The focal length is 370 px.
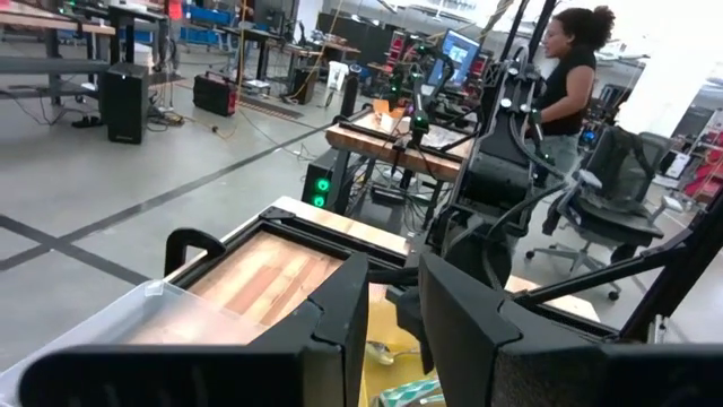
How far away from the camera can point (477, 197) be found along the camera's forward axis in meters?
0.386

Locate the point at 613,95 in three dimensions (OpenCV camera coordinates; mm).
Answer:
(3154, -1397, 4562)

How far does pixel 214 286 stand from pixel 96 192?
2.356m

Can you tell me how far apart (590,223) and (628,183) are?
25.65 inches

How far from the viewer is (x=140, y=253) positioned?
1.937 m

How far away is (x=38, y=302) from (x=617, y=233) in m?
3.294

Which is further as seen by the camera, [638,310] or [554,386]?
[638,310]

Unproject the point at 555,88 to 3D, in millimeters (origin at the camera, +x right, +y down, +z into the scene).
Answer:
(1064, -653, 2017)

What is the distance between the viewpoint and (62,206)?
2.148 m

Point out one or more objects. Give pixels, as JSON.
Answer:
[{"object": "person", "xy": [571, 79]}]

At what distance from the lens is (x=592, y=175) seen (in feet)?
8.869

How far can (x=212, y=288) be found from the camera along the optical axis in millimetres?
570

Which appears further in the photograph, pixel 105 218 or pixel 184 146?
pixel 184 146

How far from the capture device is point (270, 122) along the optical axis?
478.9 cm

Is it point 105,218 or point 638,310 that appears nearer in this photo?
point 638,310

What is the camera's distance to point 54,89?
10.333ft

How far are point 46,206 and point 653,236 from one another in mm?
3884

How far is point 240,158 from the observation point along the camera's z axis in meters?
3.476
